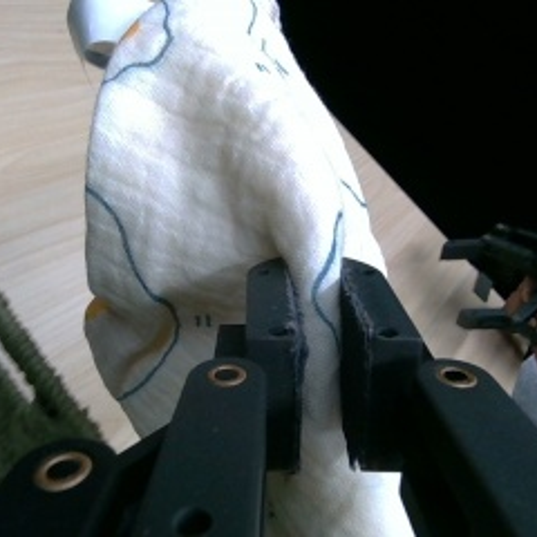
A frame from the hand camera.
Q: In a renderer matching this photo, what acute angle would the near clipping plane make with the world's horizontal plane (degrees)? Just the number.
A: 46
